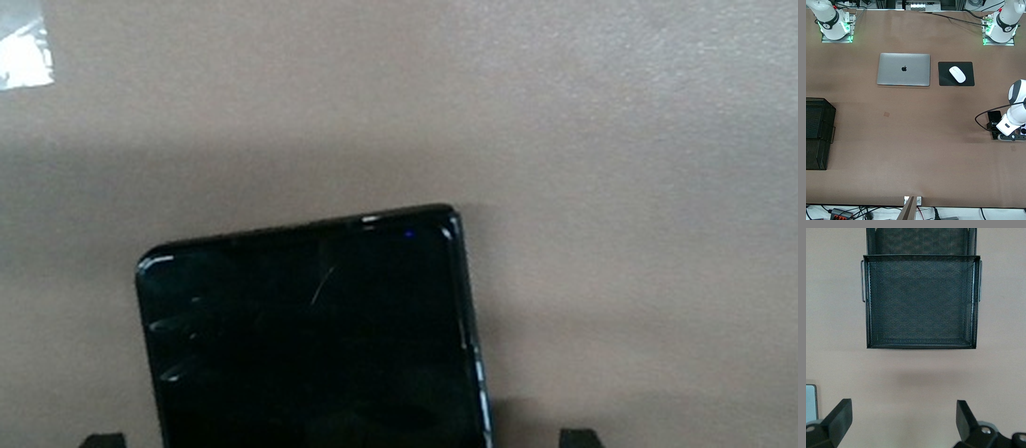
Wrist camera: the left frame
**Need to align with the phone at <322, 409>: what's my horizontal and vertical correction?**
4 millimeters left, then 15 millimeters up.

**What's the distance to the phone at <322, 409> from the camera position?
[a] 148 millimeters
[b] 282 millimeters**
[a]

